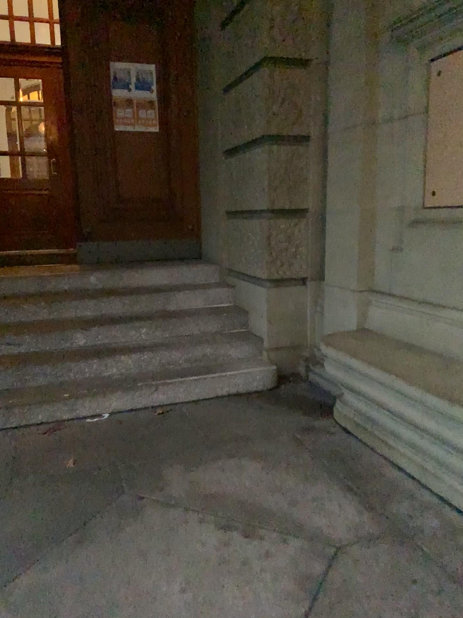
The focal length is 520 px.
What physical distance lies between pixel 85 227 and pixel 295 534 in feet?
12.1

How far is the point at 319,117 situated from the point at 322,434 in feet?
7.36

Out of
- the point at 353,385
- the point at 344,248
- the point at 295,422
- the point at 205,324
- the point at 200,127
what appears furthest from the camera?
the point at 200,127

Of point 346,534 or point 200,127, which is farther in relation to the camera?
point 200,127

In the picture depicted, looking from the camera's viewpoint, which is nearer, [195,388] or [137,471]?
[137,471]

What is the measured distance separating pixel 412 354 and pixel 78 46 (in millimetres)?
4023

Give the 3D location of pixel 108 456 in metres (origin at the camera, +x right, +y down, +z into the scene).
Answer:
(-0.65, 0.77, 2.71)

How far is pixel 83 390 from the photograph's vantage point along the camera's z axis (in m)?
3.42

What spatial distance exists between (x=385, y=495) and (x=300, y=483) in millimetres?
378

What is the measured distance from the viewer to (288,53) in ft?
11.7

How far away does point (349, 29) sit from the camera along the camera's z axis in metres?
3.18

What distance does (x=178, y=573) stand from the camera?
181 centimetres

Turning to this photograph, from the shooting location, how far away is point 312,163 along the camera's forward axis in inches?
148

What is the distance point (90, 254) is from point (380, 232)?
2.85 metres

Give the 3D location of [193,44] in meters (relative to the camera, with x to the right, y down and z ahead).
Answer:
(-0.36, -2.50, 4.85)

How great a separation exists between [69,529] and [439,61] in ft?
9.23

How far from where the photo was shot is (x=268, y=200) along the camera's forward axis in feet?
12.3

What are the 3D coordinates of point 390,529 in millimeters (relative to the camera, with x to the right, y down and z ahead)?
(621, 860, 2022)

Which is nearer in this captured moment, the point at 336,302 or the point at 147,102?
the point at 336,302

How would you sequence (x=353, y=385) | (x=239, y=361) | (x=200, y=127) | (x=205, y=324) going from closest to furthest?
1. (x=353, y=385)
2. (x=239, y=361)
3. (x=205, y=324)
4. (x=200, y=127)

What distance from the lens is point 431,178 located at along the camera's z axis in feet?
9.07

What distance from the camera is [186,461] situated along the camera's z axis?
104 inches

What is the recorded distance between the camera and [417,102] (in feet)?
9.33
